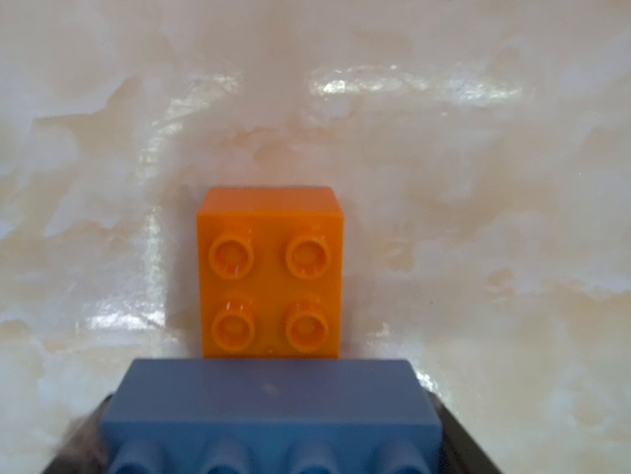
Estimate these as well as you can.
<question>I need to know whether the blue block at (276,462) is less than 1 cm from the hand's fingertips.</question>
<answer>No</answer>
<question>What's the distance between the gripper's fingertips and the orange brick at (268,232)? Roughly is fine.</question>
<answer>Roughly 4 cm</answer>
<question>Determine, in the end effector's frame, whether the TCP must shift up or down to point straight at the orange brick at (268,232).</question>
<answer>Up</answer>
